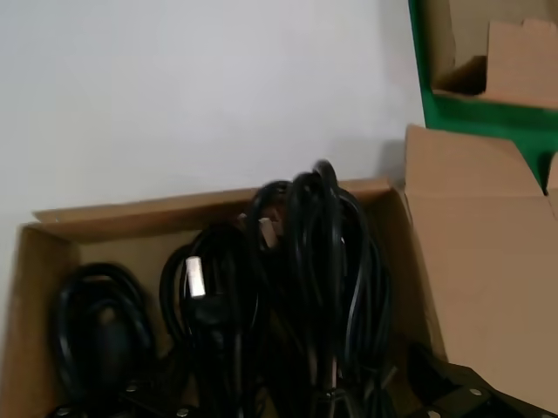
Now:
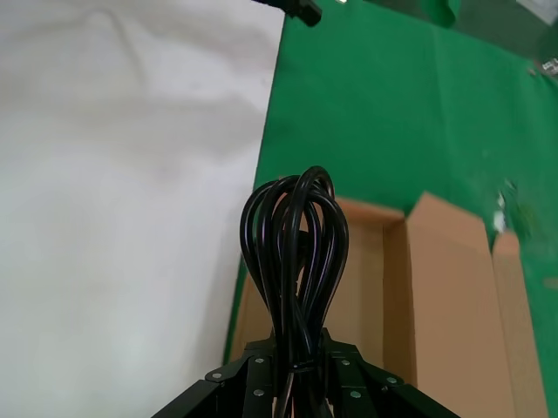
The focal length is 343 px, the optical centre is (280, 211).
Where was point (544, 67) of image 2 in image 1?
out of view
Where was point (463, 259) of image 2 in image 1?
out of view
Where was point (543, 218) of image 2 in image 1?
out of view
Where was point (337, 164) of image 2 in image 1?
out of view
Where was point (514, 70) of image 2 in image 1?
out of view
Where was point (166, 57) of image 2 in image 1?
out of view
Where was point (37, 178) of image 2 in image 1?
out of view
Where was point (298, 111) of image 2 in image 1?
out of view
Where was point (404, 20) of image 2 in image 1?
out of view
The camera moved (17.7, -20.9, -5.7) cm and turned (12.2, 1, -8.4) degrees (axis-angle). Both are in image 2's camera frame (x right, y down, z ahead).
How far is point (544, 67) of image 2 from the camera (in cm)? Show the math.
In image 1: out of view, so can't triangulate
Estimated depth ≈ 73.9 cm
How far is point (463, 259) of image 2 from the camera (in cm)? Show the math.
In image 1: out of view, so can't triangulate
Estimated depth ≈ 46.3 cm
